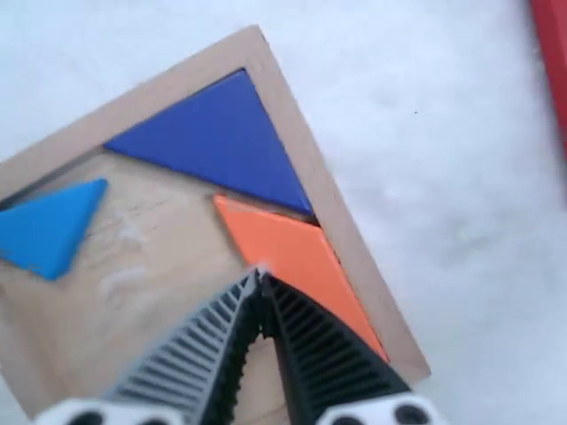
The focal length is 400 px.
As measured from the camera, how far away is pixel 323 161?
12.0cm

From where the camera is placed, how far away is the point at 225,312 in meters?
0.11

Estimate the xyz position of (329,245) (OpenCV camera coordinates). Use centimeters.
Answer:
(1.4, 1.0, 12.1)

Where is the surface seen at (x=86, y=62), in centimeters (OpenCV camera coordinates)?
(-6.1, -4.7, 12.4)

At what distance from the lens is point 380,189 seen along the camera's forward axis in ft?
0.42

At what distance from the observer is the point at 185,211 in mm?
125

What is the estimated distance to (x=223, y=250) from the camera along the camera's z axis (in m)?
0.13

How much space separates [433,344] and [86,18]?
150 mm

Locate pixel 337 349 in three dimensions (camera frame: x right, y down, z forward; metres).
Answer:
(0.013, 0.032, 0.093)

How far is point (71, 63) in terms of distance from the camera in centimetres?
12.4

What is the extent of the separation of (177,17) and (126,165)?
4.8 centimetres

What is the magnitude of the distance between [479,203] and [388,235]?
3.0cm

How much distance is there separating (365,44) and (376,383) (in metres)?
0.10

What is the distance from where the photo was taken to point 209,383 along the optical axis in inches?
3.33

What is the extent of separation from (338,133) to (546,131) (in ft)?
0.21

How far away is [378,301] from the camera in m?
0.12

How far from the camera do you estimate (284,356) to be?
95 mm

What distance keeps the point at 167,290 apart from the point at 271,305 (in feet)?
0.12
